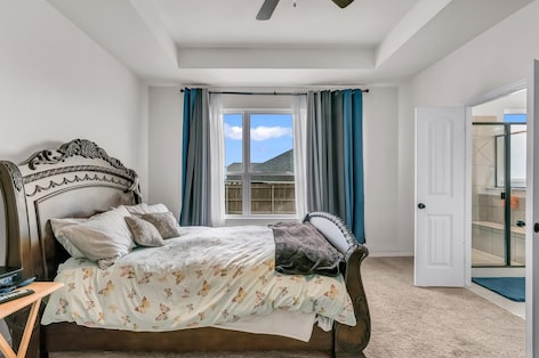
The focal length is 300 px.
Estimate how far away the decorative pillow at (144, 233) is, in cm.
248.6
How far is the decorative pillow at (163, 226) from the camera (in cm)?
286.3
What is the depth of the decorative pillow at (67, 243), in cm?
205.9
